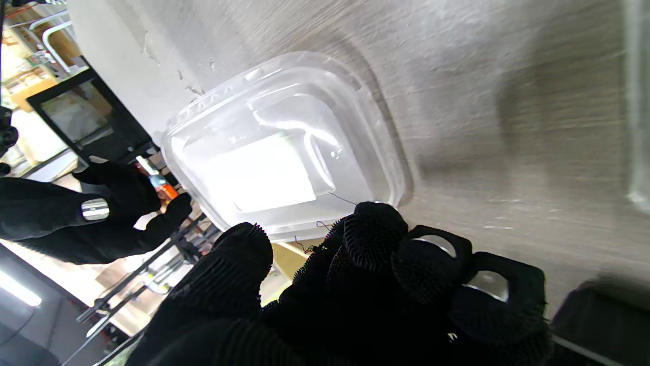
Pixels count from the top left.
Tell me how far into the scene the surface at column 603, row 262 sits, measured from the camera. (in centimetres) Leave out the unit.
11.3
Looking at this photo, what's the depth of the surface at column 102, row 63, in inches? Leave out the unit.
21.5
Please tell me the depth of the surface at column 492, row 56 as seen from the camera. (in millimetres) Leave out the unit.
93
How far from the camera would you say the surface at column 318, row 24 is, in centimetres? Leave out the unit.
13.5
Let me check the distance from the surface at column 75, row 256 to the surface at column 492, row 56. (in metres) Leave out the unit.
0.294
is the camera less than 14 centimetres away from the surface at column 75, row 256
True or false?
False
